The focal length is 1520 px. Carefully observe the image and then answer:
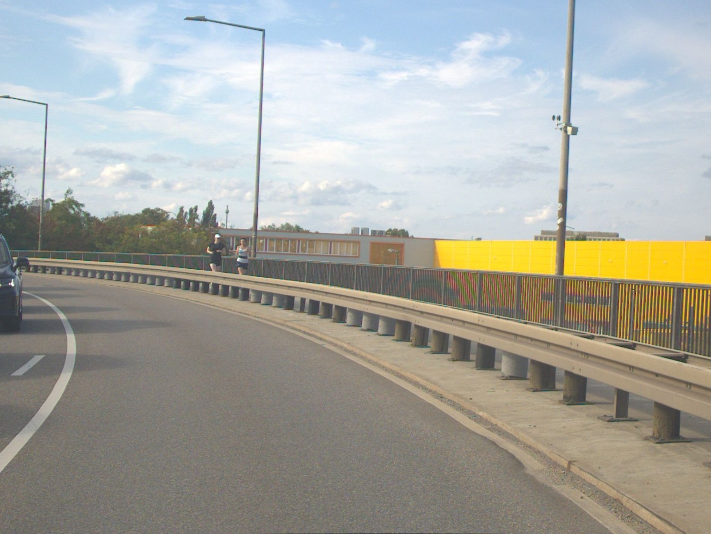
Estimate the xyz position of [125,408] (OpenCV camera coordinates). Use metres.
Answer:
(-2.10, 1.28, 13.90)

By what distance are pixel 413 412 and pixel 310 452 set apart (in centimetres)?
272

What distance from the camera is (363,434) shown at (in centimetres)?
1221

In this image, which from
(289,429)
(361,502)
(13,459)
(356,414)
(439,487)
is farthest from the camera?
(356,414)

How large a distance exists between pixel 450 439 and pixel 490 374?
501 cm

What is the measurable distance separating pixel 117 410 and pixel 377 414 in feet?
7.74

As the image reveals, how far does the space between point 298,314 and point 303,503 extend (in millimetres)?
21293

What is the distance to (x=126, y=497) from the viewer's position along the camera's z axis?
358 inches

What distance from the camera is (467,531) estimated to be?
817 cm

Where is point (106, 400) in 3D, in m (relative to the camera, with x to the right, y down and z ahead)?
(-2.41, 1.28, 14.79)

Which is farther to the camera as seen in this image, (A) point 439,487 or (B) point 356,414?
(B) point 356,414

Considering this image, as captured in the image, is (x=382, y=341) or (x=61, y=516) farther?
(x=382, y=341)

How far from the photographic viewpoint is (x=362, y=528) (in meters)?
8.09

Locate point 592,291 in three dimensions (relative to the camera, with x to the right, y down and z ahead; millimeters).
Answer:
(3588, 373, 22993)

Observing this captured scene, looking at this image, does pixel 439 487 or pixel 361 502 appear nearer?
pixel 361 502

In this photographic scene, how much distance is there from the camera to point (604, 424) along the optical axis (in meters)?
12.0

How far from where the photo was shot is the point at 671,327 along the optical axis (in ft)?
64.2

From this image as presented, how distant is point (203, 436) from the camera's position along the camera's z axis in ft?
39.5

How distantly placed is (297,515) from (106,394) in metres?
7.17

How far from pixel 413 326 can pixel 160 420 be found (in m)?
9.70

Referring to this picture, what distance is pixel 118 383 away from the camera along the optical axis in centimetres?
1645

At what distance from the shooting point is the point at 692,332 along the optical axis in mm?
18776

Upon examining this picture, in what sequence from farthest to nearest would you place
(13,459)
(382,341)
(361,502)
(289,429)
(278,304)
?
(278,304) → (382,341) → (289,429) → (13,459) → (361,502)
